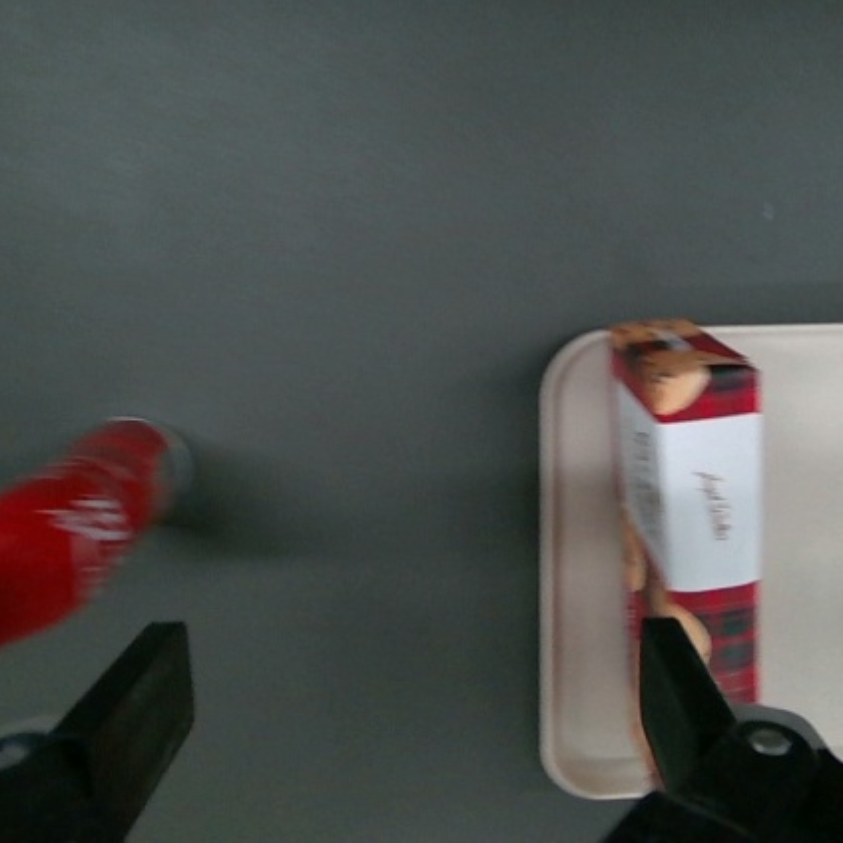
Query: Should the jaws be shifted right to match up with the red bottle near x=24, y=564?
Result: No.
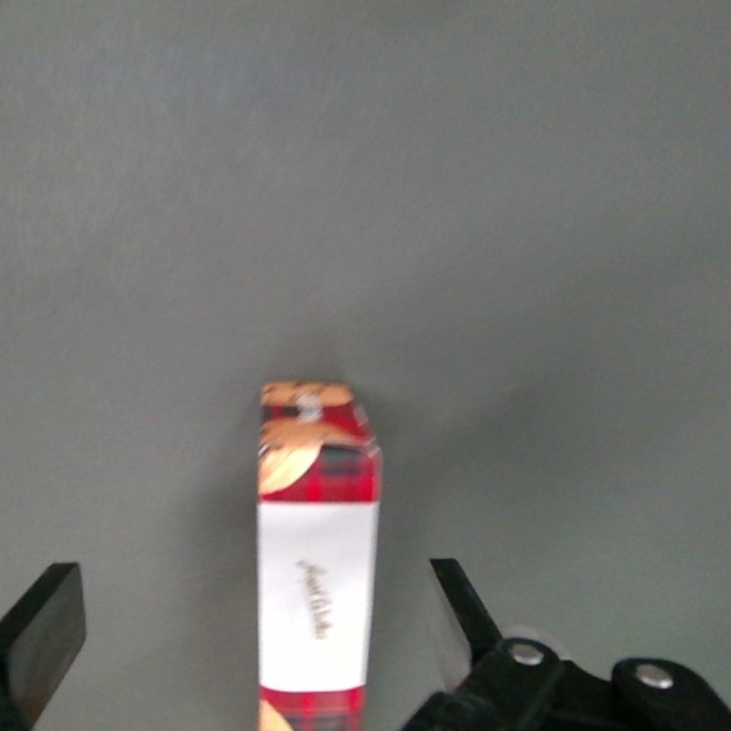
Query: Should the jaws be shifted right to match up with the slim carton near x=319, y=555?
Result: Yes.
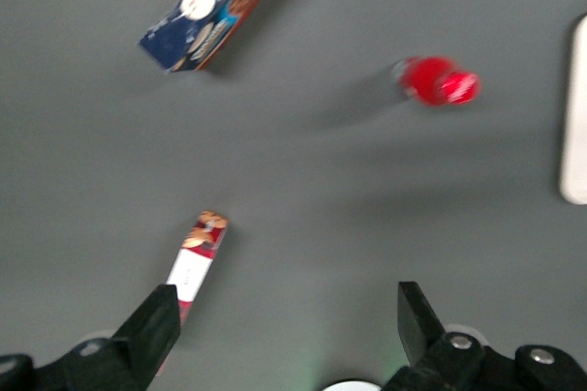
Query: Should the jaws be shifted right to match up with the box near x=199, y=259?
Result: No.
